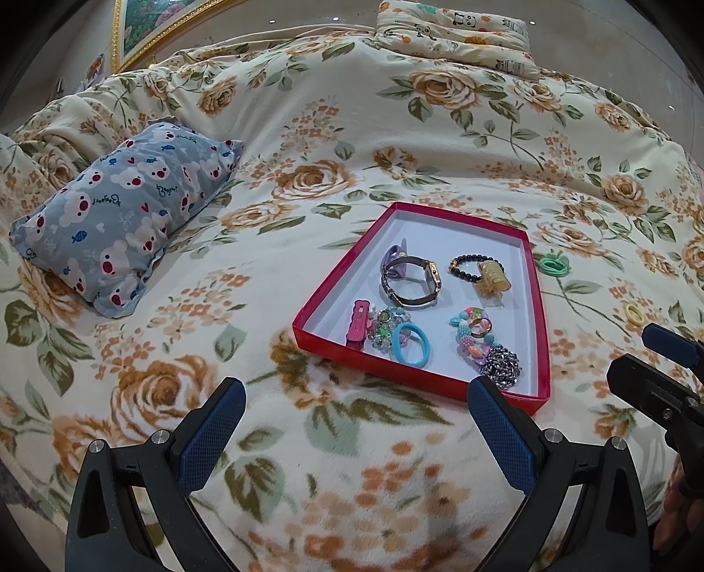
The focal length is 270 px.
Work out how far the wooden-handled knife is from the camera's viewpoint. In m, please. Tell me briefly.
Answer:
I can't find the wooden-handled knife in this picture.
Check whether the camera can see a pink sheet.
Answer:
No
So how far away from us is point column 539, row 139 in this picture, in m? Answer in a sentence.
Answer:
From the lens, point column 539, row 139 is about 0.471 meters away.
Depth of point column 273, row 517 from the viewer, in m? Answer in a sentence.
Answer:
Along the camera's viewing axis, point column 273, row 517 is 0.127 meters out.
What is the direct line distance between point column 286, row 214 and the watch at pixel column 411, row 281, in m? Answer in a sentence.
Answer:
Point column 286, row 214 and the watch at pixel column 411, row 281 sit about 0.323 meters from each other.
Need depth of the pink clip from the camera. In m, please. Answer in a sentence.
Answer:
The estimated depth of the pink clip from the camera is 0.239 meters.
